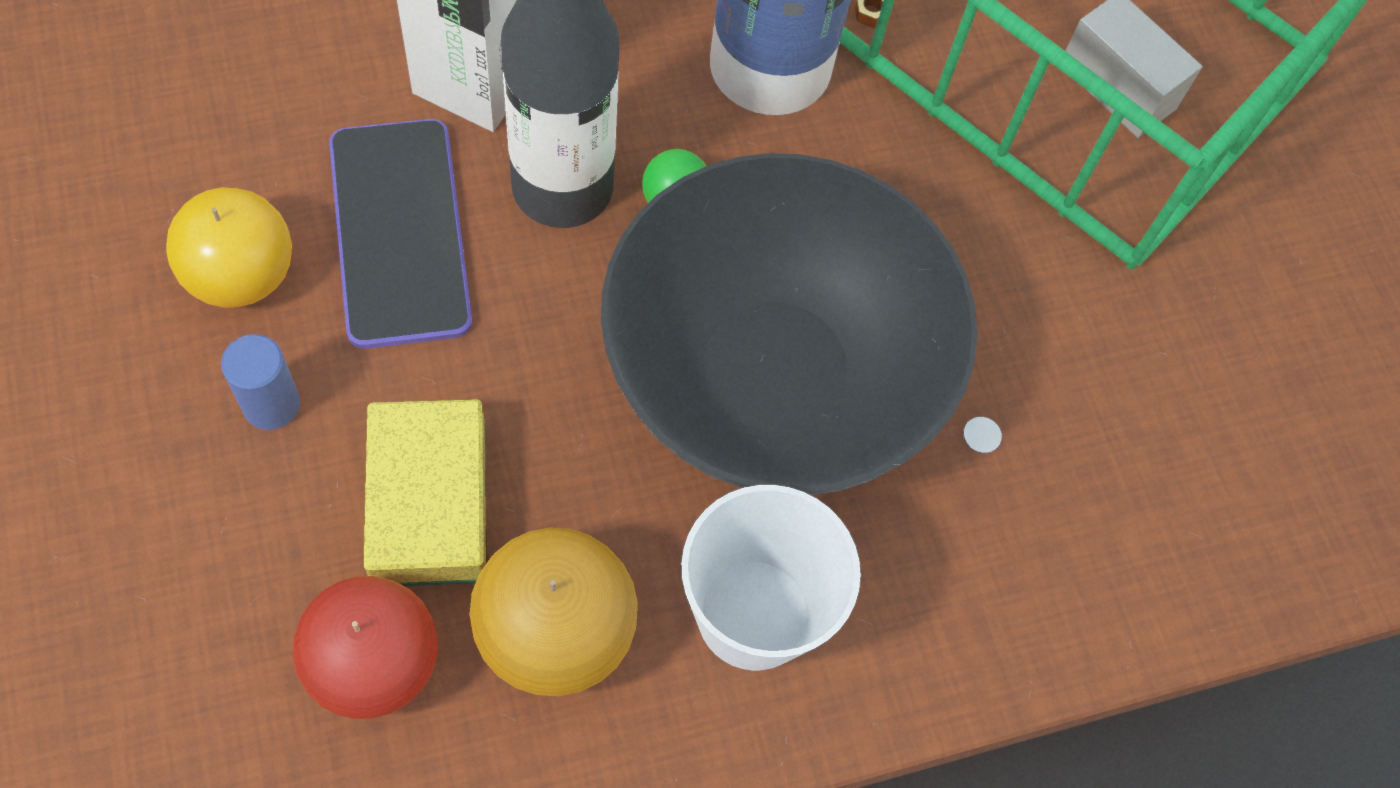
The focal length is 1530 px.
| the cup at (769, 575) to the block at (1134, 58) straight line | 38.5 centimeters |
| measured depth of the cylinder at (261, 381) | 77.7 centimeters |
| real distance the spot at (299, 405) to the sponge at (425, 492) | 10.0 centimeters |
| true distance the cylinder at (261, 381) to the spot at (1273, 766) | 107.1 centimeters |
